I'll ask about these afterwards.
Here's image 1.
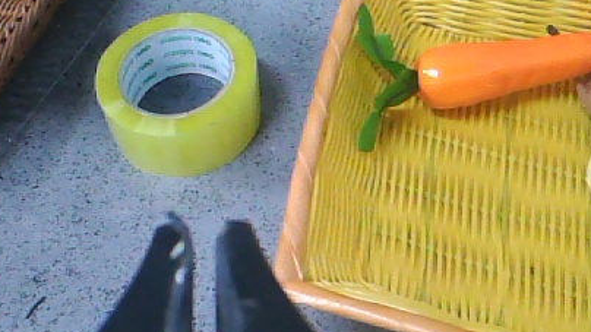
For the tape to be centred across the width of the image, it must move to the right.
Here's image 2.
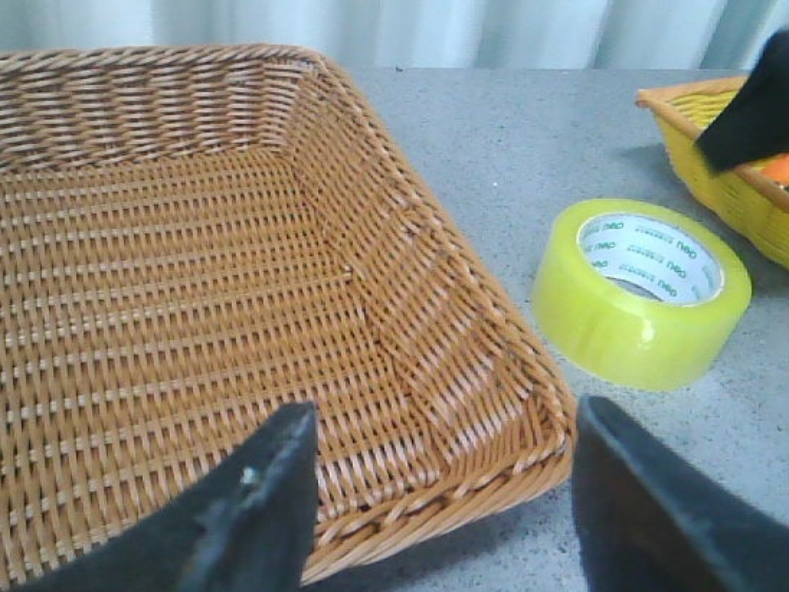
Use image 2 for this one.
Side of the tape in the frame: right.
